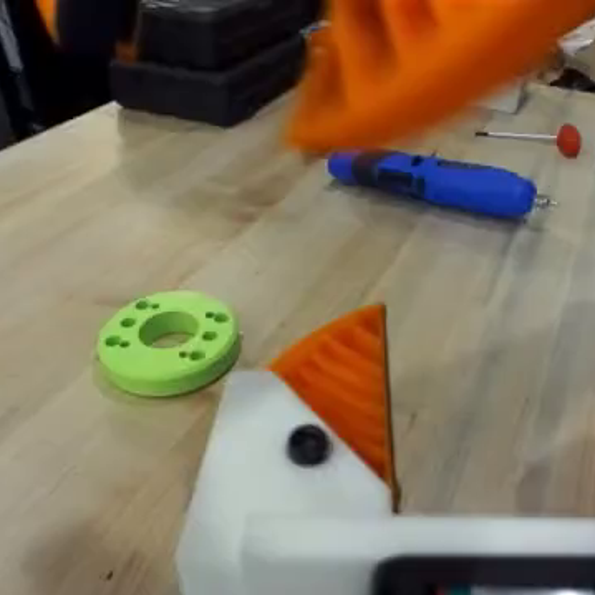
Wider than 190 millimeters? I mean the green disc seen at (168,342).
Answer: No
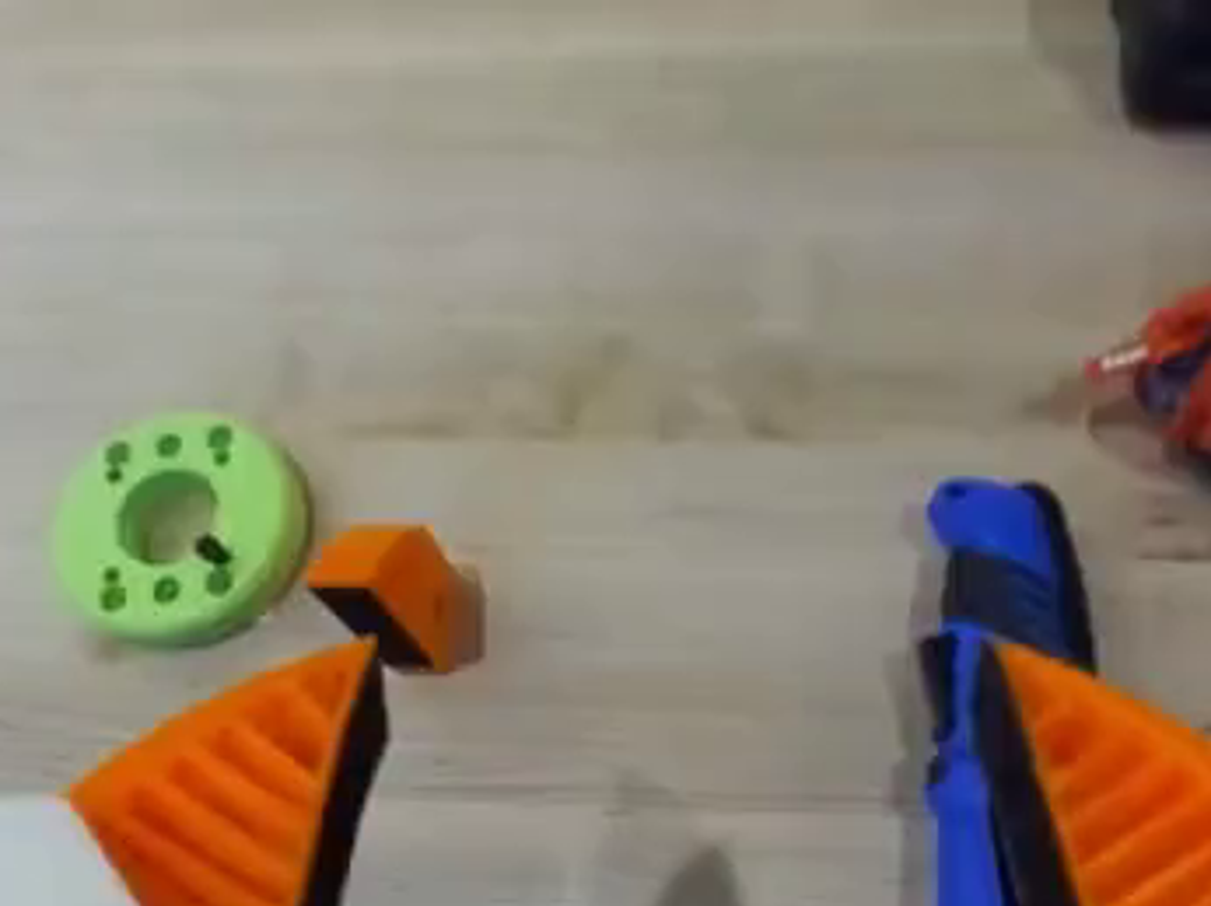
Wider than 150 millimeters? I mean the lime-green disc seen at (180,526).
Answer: No
